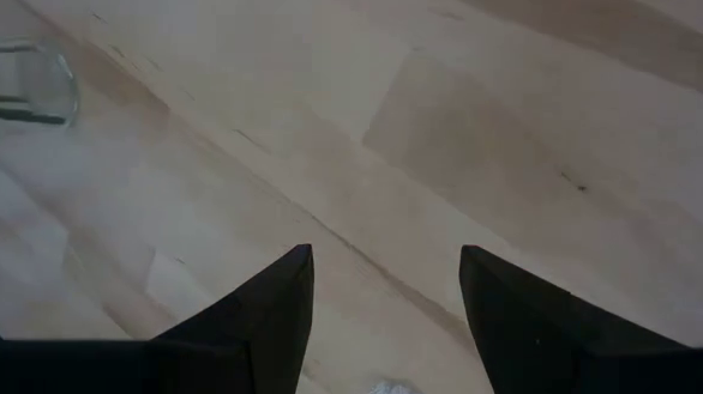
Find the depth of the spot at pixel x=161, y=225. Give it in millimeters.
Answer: Approximately 241 mm.
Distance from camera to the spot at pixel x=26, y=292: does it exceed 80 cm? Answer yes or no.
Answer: No.
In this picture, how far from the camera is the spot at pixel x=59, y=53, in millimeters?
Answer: Approximately 238 mm.
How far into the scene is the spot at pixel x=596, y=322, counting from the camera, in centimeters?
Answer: Approximately 6.3 cm.
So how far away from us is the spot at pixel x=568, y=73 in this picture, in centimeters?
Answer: Approximately 13.4 cm.
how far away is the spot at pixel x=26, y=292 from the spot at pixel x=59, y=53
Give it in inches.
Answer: Approximately 8.8 in.
